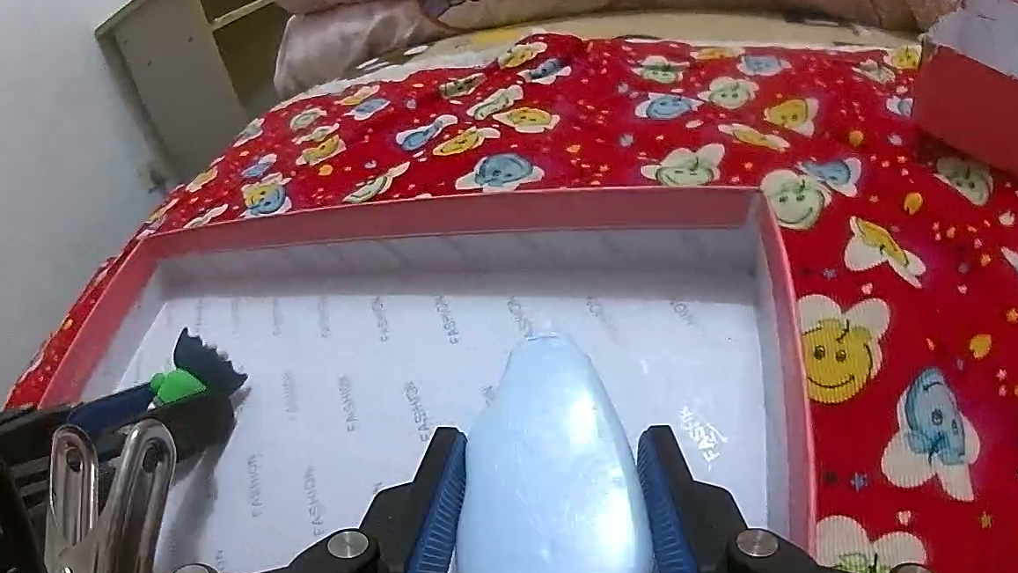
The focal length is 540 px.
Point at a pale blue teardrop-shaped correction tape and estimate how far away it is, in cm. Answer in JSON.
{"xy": [553, 555], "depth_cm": 9.3}
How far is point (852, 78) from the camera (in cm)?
30.5
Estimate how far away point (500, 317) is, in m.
0.178
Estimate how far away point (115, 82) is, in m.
0.985
